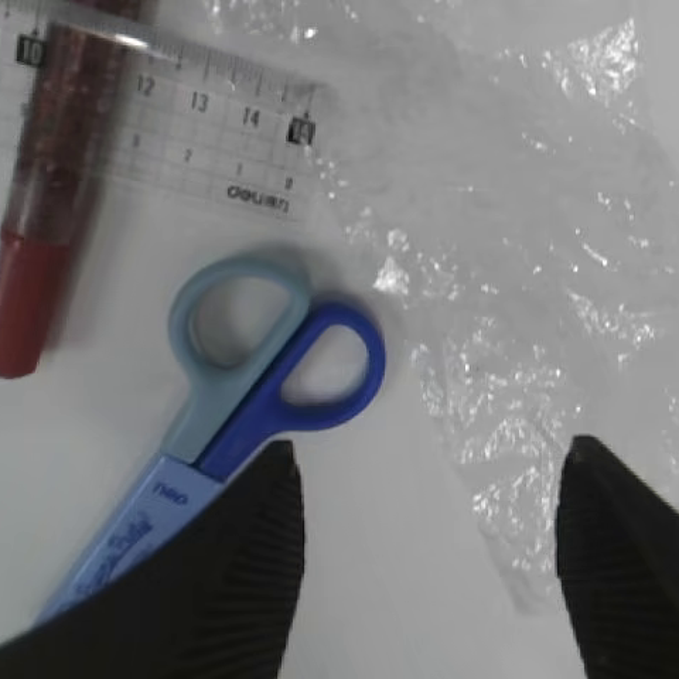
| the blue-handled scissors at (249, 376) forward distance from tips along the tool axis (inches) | 1.8 |
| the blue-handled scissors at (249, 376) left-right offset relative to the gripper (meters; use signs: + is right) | -0.042 |
